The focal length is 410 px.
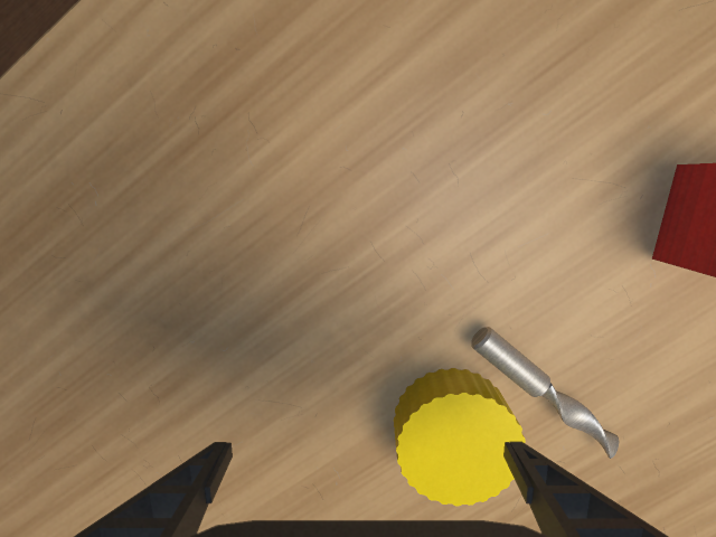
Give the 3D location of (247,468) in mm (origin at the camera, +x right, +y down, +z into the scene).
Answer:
(-56, 101, 208)

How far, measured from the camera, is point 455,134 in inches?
6.71

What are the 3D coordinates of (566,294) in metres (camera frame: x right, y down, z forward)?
(0.093, 0.012, 0.183)

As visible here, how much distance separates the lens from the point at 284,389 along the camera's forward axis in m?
0.198

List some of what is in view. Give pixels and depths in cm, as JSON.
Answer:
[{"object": "cap", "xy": [454, 436], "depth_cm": 17.5}]

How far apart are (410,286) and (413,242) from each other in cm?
2.0

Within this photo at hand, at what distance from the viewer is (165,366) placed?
7.76 inches

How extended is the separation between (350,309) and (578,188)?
0.364 ft

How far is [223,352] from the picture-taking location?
0.195m

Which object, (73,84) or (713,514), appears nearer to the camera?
(73,84)

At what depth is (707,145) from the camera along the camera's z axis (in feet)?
0.552

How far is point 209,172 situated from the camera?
0.580 ft

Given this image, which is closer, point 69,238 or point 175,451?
point 69,238

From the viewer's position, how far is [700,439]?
196 mm

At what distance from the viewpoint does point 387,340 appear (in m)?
0.191

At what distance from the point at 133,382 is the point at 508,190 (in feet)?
0.641

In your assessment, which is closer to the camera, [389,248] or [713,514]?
[389,248]

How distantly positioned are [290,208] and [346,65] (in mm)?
63
